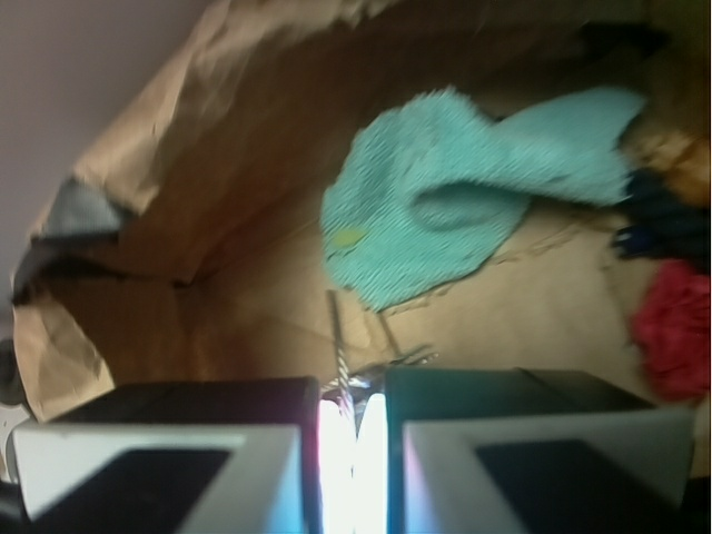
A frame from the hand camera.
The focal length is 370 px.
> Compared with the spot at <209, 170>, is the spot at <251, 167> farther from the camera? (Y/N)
Y
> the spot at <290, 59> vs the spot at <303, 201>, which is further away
The spot at <303, 201>
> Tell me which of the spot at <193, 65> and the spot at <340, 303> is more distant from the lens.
The spot at <340, 303>
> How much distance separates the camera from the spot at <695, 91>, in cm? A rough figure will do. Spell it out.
Fourteen centimetres
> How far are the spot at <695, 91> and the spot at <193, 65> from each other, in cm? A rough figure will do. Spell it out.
Twenty centimetres
